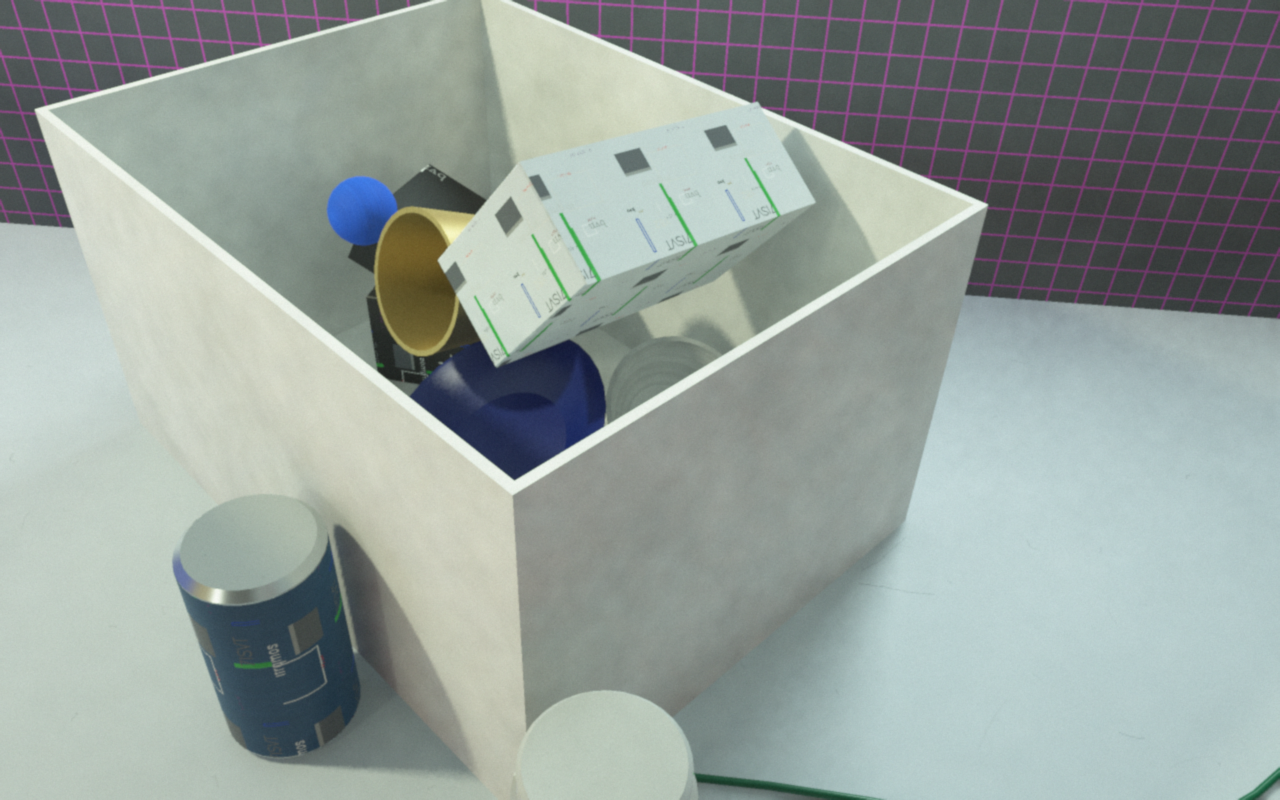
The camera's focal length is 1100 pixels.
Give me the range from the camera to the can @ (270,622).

about 47.1 centimeters

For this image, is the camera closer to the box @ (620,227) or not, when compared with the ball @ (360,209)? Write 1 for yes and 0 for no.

1

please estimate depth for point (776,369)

about 46.2 centimeters

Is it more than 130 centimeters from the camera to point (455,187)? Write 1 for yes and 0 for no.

0

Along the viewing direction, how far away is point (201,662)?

about 57.8 centimeters

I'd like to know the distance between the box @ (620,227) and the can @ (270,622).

about 23.1 centimeters

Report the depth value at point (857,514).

about 61.2 centimeters

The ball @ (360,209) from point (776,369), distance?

about 28.6 centimeters

